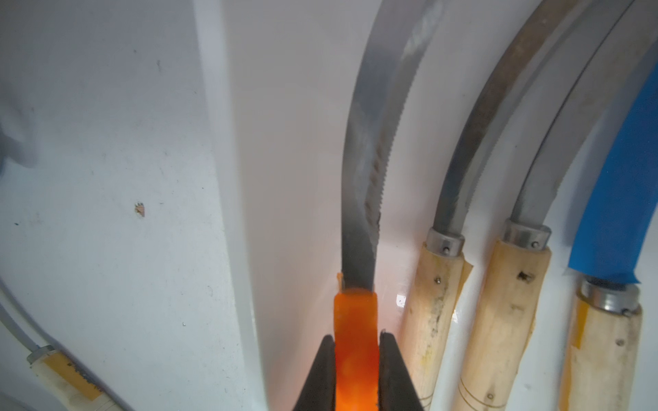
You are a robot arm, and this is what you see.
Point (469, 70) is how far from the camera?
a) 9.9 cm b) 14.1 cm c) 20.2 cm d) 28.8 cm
a)
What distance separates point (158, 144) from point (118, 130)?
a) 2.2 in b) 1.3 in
b)
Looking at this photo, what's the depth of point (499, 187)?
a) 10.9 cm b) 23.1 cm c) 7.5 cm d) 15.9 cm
a)
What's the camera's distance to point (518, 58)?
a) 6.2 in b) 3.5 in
b)
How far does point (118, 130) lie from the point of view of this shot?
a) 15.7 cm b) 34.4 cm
a)
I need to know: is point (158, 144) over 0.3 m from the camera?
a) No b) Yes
a)
